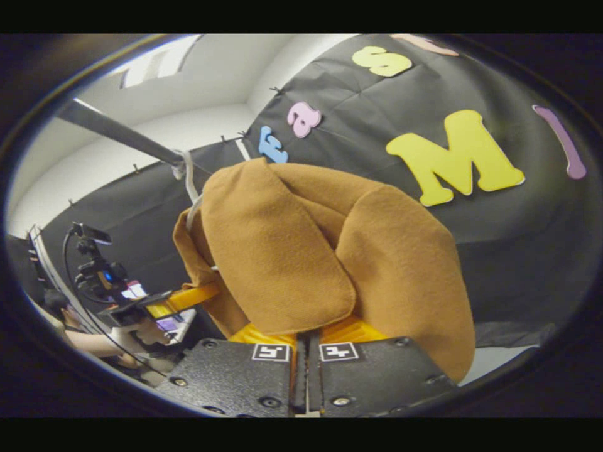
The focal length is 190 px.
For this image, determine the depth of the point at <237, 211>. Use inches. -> Close to 4.7 inches.
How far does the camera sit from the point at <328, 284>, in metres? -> Its depth is about 0.108 metres.
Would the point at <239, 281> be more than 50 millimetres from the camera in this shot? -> Yes
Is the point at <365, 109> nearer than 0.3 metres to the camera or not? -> No
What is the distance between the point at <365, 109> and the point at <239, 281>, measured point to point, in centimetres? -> Roughly 71.7 centimetres in a straight line.
